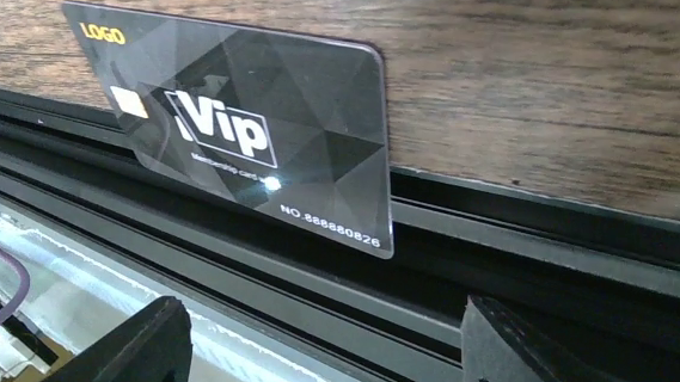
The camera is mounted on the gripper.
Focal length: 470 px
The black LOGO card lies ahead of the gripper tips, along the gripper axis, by 2.1 cm.
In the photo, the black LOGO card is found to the left of the gripper.
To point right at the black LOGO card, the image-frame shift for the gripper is up.
